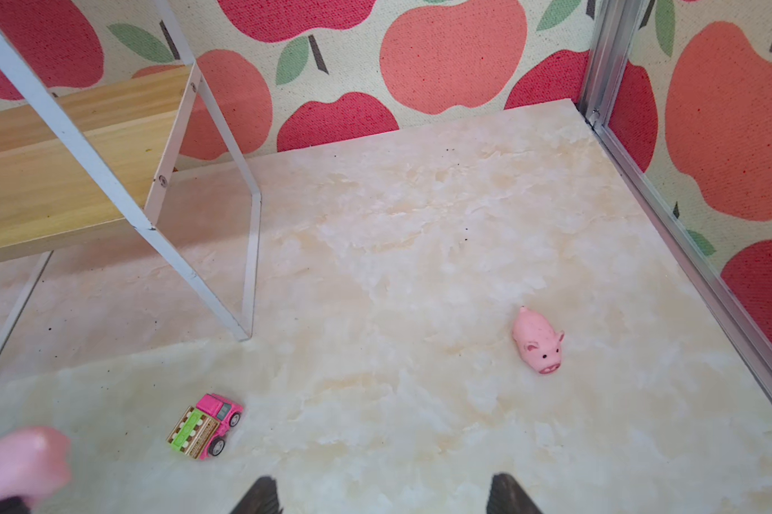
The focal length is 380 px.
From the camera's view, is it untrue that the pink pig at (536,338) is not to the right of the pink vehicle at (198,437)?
yes
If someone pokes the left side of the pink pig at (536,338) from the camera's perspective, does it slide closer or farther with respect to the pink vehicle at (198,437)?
farther
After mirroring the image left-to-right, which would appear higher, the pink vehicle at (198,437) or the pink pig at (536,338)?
the pink pig
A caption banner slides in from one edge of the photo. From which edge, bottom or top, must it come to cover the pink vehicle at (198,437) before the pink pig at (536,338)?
bottom
